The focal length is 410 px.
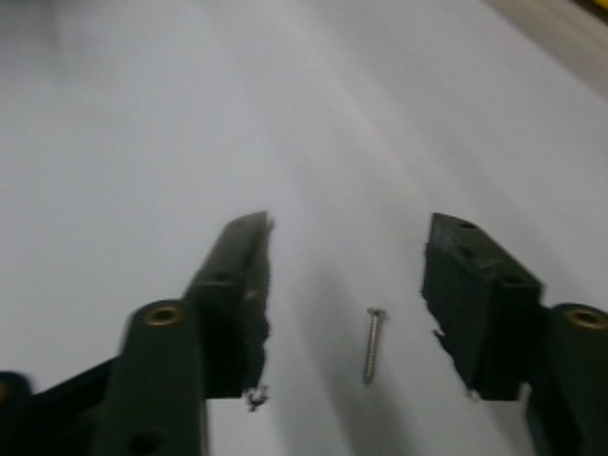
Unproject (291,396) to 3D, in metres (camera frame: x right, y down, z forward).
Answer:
(-0.004, 0.055, 0.134)

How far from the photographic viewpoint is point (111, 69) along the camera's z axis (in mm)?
232

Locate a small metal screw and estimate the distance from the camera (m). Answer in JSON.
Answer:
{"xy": [371, 344], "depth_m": 0.140}

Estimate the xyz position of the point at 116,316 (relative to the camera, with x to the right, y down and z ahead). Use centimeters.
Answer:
(-7.0, 3.3, 15.4)

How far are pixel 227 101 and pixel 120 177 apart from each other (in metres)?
0.06

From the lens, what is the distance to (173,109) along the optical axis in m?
0.21

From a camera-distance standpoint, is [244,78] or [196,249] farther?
[244,78]

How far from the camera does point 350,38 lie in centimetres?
22.8

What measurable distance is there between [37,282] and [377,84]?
0.18 metres

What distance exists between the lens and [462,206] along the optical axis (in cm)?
16.6

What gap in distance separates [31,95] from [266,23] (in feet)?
0.45

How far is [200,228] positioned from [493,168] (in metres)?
0.13

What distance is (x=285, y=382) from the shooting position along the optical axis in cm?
13.6

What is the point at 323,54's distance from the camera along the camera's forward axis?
22.4cm

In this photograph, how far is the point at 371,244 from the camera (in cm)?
16.0

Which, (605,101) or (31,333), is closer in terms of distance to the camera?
(31,333)

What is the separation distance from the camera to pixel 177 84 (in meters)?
0.22

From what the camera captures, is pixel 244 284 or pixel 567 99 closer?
pixel 244 284
